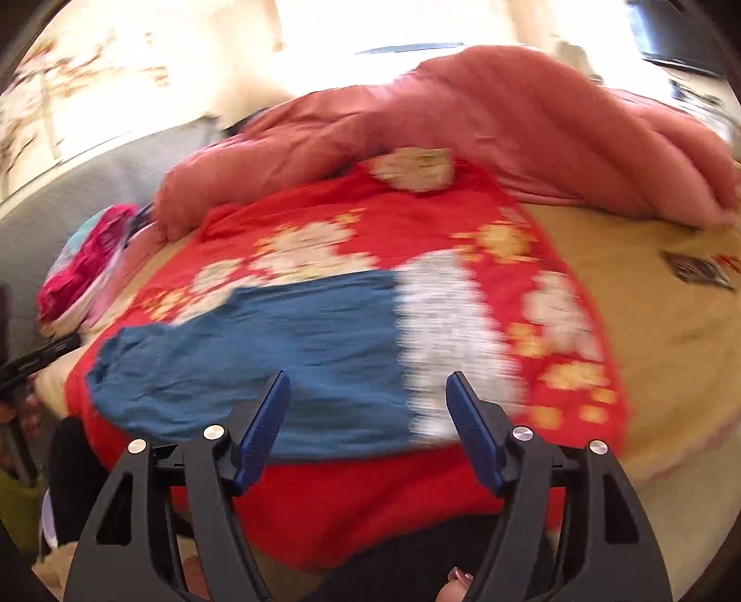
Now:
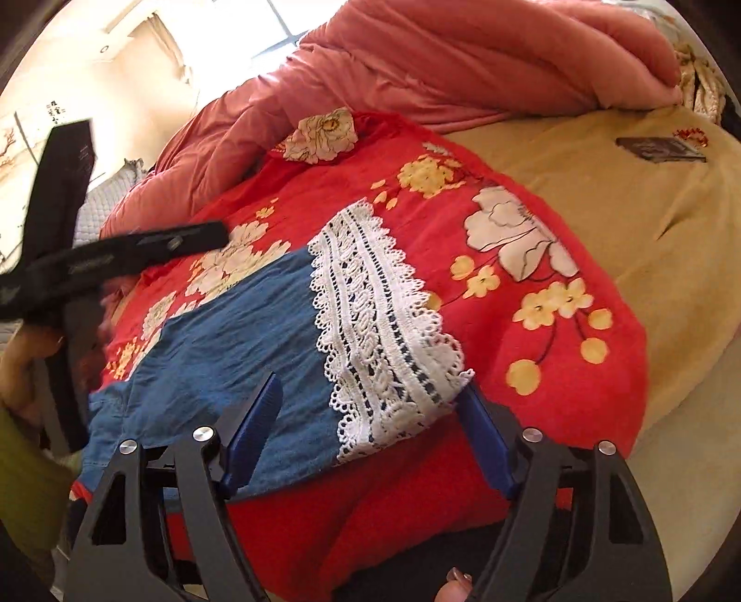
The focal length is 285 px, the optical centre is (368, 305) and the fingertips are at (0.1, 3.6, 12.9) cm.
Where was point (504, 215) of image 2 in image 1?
[557, 299]
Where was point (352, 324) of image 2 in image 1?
[432, 351]
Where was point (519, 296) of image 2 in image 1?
[553, 364]
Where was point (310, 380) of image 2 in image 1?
[390, 383]
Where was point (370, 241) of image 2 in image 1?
[457, 289]
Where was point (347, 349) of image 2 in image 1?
[425, 369]
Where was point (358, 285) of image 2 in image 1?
[443, 322]
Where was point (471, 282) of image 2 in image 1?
[522, 344]
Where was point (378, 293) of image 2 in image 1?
[458, 334]
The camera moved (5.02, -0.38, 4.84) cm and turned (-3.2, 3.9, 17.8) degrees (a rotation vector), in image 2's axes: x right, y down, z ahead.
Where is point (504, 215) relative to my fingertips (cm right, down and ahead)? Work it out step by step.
In image 1: (557, 299)
Lens distortion: too large to triangulate
Estimated depth: about 18.3 cm
Right of the camera: about 9.9 cm
Down from the camera: about -6.5 cm
Offset = (right, down, depth) - fingertips = (9.9, -6.5, 18.3) - (0.1, 3.6, 12.9) = (9.8, -10.1, 5.4) cm
Between the fingers? no
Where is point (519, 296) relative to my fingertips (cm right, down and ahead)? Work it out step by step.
In image 1: (553, 364)
Lens distortion: too large to triangulate
Estimated depth: about 13.8 cm
Right of the camera: about 8.2 cm
Down from the camera: about -0.5 cm
Offset = (right, down, depth) - fingertips = (8.2, -0.5, 13.8) - (0.1, 3.6, 12.9) = (8.1, -4.1, 0.9) cm
Between the fingers? no
